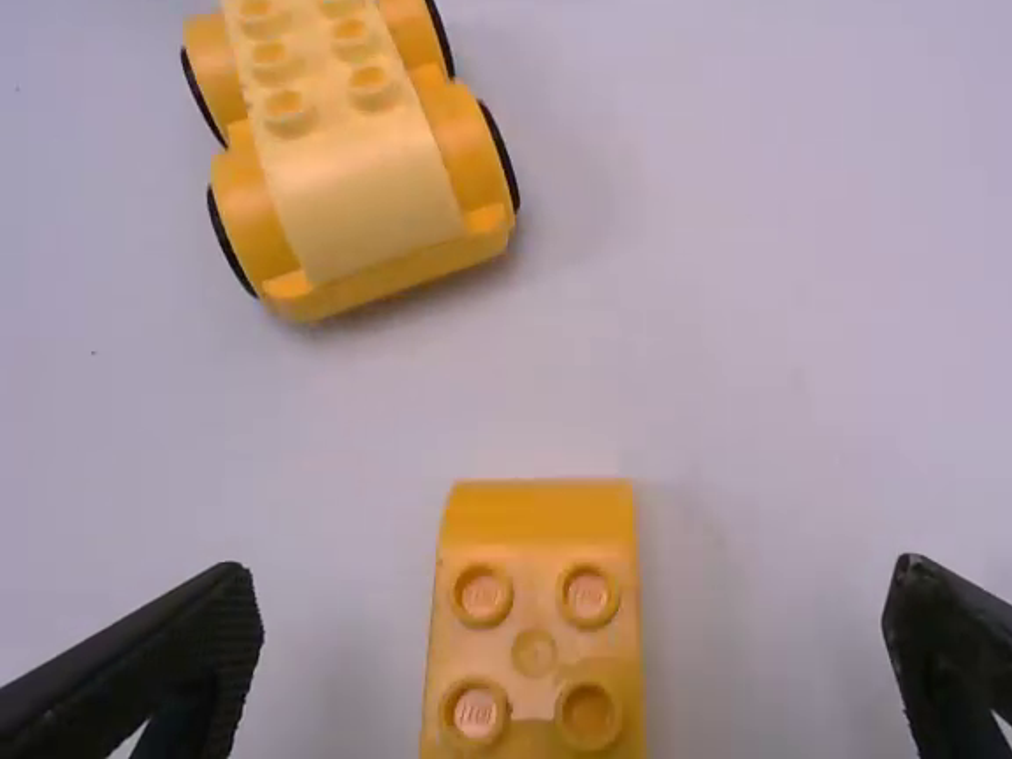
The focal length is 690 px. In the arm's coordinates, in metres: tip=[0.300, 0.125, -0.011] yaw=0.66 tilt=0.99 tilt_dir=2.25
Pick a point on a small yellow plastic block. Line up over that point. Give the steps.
Small yellow plastic block: at (533, 672)
Going straight down, the gripper lands at: (569, 598)
Error right in the picture ≈ -0.005 m
Error up in the picture ≈ -0.009 m
Picture right, in the arm's axes = (cos(yaw), sin(yaw)) = (cos(0.66), sin(0.66)) = (0.790, 0.613)
Picture up, in the arm's axes = (-sin(yaw), cos(yaw)) = (-0.613, 0.790)
Move = error right × picture right + error up × picture up = -0.005 × (0.790, 0.613) + (-0.009) × (-0.613, 0.790) = (0.002, -0.010) m
Goal = tip + move = (0.300, 0.125) + (0.002, -0.010) = (0.302, 0.115) m
Length of the move = √(0.002² + (-0.010)²) = 0.010 m
Lined up before the move (within 0.02 m)? 0.010 < 0.02, so yes
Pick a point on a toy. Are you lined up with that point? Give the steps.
Toy: at (364, 180)
Going straight down, the gripper lands at: (569, 598)
Error right in the picture ≈ -0.038 m
Error up in the picture ≈ 0.072 m
Picture right, in the arm's axes = (cos(yaw), sin(yaw)) = (cos(0.66), sin(0.66)) = (0.790, 0.613)
Picture up, in the arm's axes = (-sin(yaw), cos(yaw)) = (-0.613, 0.790)
Move = error right × picture right + error up × picture up = -0.038 × (0.790, 0.613) + 0.072 × (-0.613, 0.790) = (-0.074, 0.034) m
Goal = tip + move = (0.300, 0.125) + (-0.074, 0.034) = (0.226, 0.159) m
Length of the move = √((-0.074)² + 0.034²) = 0.081 m
Lined up (within 0.02 m)? 0.081 ≥ 0.02, so no
